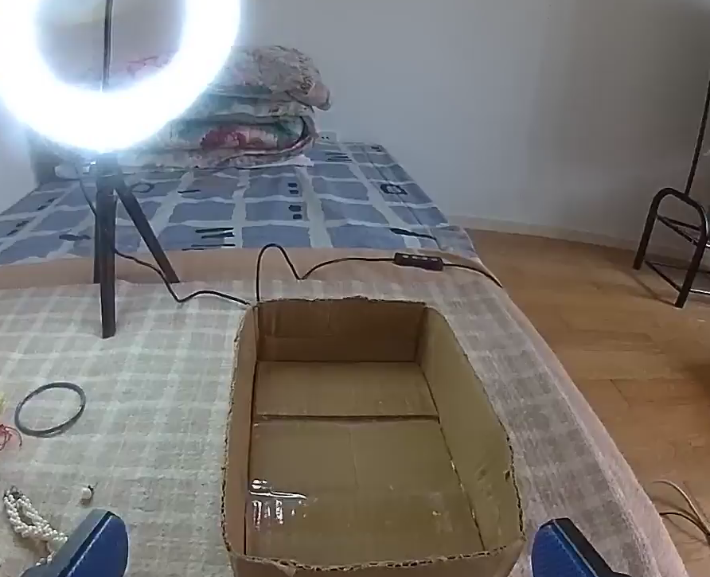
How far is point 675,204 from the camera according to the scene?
1.749 metres

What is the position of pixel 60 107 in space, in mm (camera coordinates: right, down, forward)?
(-296, -201, 417)

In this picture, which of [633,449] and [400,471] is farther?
[633,449]

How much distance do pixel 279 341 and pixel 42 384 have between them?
9.30 inches

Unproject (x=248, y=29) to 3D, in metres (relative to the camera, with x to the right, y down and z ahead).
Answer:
(-0.342, -0.904, 1.492)

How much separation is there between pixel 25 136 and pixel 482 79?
1.487m

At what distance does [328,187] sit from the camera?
108.6 cm

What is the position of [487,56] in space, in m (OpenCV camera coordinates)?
(0.485, -0.863, 1.614)

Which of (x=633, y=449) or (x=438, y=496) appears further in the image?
(x=633, y=449)

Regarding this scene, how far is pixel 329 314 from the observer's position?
17.30 inches

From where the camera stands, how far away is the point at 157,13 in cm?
136.7

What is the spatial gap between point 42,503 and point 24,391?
0.484 feet

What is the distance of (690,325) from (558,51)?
110.1cm

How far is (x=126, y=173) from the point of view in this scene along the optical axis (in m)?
1.161

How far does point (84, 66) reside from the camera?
1343mm

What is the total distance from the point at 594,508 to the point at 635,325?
123.9cm

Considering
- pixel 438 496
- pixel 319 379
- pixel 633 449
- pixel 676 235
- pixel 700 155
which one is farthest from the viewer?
pixel 676 235

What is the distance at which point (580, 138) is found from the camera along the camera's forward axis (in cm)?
177.7

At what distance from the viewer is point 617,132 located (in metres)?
1.768

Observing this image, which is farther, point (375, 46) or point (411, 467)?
point (375, 46)

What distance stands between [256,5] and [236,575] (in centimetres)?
169.9

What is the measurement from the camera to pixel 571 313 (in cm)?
136.8

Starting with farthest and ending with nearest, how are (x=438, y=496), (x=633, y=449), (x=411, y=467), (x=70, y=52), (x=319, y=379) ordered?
(x=70, y=52)
(x=633, y=449)
(x=319, y=379)
(x=411, y=467)
(x=438, y=496)
